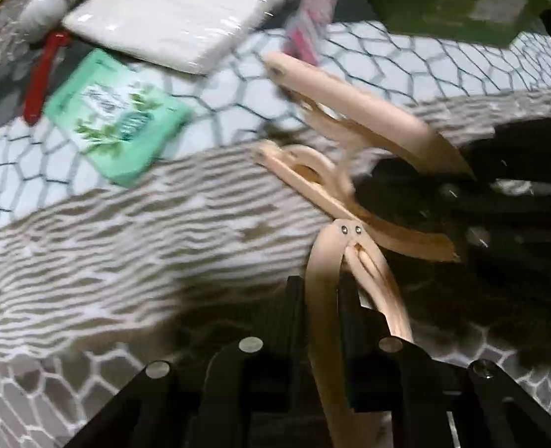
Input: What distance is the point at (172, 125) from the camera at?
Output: 171 millimetres.
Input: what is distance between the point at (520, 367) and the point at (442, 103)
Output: 202 millimetres.
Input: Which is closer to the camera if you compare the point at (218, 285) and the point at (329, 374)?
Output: The point at (329, 374).
